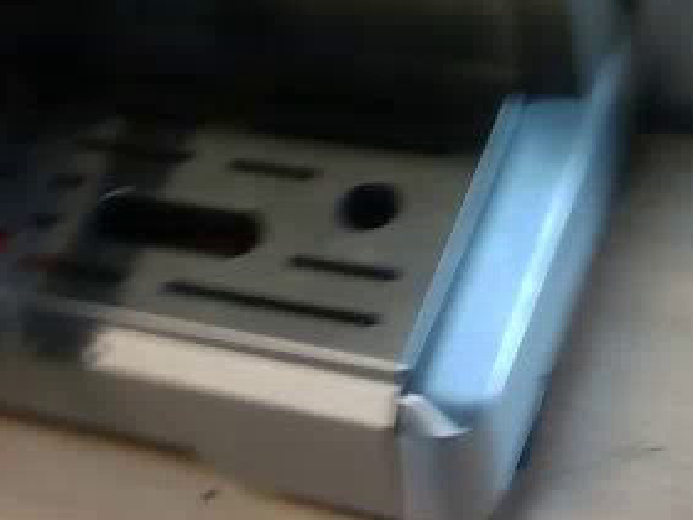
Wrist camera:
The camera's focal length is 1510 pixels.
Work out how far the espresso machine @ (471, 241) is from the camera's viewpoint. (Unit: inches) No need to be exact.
It's roughly 17 in from the lens.
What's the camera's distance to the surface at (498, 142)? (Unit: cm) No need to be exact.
Depth: 44 cm.
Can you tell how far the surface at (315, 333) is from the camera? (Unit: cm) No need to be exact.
Its depth is about 41 cm.
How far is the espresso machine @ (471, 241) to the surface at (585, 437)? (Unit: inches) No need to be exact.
Looks like 3 in.
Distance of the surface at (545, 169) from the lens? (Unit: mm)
Around 437 mm.
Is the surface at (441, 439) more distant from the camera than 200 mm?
yes
